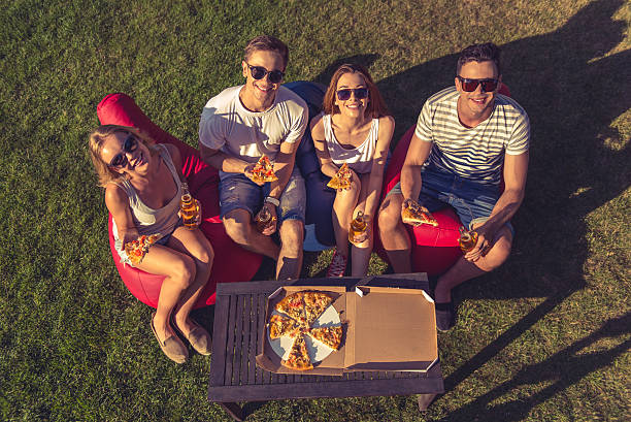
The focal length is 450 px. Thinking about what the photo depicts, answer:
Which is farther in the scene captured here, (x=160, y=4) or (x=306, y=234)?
(x=160, y=4)

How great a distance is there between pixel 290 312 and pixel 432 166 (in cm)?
212

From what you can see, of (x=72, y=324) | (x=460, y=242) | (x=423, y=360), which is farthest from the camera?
(x=72, y=324)

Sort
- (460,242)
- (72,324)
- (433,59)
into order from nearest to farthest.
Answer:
(460,242)
(72,324)
(433,59)

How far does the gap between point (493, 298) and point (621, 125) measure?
9.02 ft

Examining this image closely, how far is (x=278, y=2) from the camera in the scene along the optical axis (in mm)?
6734

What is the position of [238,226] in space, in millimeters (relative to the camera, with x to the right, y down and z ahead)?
(-711, 143, 4133)

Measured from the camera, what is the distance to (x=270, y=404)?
4277 millimetres

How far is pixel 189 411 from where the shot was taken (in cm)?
429

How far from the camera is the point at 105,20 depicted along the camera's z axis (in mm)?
6828

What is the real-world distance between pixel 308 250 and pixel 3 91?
5.09m

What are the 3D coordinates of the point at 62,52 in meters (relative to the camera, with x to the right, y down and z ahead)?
(-3.75, -2.36, 6.62)

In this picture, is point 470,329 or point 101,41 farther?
point 101,41

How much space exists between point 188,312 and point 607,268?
430 centimetres

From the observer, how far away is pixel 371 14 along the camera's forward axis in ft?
21.6

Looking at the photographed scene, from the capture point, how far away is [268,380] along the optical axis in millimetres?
3178

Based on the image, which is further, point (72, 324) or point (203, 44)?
point (203, 44)

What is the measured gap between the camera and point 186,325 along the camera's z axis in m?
4.33

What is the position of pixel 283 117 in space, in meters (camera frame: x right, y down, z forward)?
(-0.30, -0.85, 4.06)

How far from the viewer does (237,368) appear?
3.23 m

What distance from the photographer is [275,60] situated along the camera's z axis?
3689mm

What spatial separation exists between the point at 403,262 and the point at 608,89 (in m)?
3.67

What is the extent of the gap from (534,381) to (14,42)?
26.8ft
